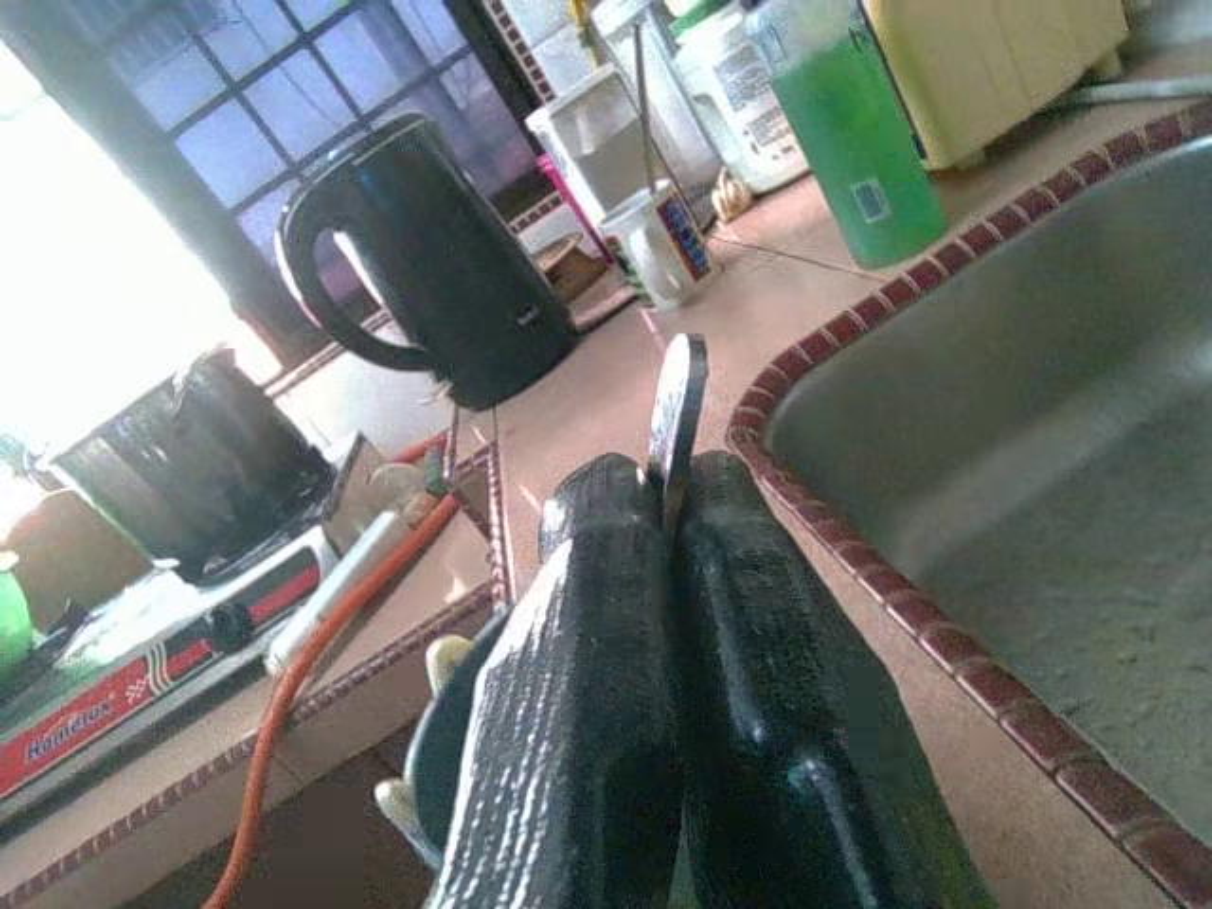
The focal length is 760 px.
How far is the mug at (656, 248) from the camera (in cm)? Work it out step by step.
Real span: about 6.9 cm
Edges: (626, 268), (693, 225)
Apparent span = sqrt((693 - 626)^2 + (268 - 225)^2) = 80 px
Distance = focal length * real span / apparent span = 760 * 6.9 / 80 = 65.5 cm
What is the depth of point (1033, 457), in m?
0.474
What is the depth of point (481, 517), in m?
0.656
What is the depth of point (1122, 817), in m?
0.168
